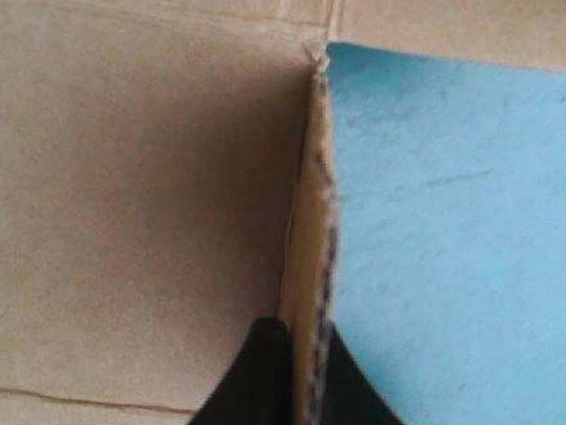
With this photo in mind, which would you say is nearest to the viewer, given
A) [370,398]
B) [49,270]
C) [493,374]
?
[370,398]

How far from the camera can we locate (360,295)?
0.23 metres

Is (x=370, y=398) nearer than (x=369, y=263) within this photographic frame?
Yes

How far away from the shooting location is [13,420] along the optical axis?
21.2 cm

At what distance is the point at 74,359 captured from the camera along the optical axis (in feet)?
0.69

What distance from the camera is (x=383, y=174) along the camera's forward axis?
0.724 feet

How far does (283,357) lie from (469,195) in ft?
0.48

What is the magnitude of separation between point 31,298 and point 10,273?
1.0 centimetres

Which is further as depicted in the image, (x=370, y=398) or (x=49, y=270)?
(x=49, y=270)

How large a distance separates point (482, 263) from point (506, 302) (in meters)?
0.02

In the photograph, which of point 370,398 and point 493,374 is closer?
point 370,398

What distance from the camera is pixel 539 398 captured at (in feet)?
0.86

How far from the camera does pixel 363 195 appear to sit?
0.726 ft

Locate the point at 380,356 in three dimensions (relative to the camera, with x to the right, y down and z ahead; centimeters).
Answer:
(3.7, 5.5, 24.2)

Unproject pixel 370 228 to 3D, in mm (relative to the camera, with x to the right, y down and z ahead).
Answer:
(31, 6, 225)

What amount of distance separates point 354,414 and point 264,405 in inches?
0.48

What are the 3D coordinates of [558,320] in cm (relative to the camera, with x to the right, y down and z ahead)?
(11.1, 4.3, 25.7)

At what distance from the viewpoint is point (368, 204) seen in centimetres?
22.2

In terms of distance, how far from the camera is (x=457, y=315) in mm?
245

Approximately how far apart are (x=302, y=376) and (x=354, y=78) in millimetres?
133

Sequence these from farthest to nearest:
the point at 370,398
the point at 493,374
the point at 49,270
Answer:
the point at 493,374
the point at 49,270
the point at 370,398

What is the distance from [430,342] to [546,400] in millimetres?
60

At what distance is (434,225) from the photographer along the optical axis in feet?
0.76
